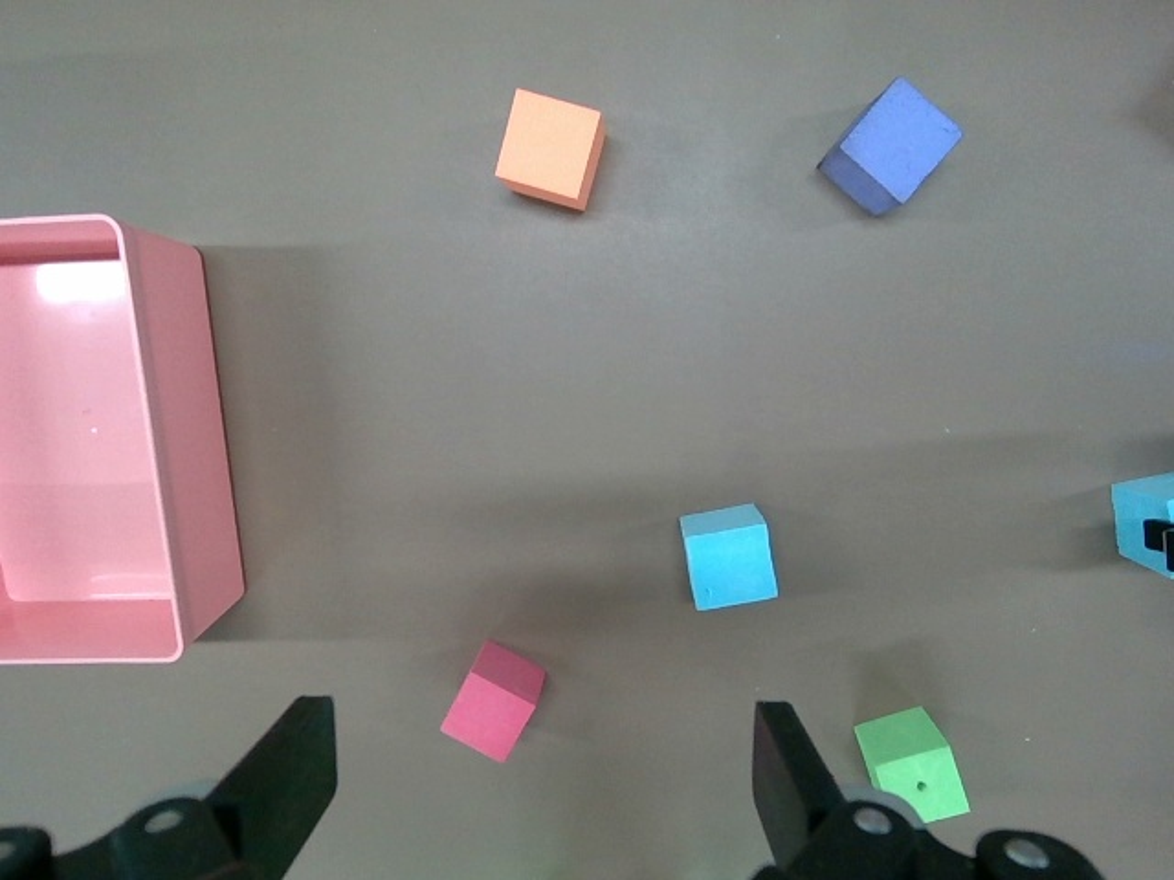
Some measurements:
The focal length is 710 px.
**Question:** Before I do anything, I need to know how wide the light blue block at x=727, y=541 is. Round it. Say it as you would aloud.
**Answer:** six centimetres

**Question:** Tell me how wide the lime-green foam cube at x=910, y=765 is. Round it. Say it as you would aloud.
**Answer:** six centimetres

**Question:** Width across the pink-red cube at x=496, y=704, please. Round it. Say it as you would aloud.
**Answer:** six centimetres

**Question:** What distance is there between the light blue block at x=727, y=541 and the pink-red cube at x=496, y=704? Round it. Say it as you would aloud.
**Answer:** twenty-two centimetres

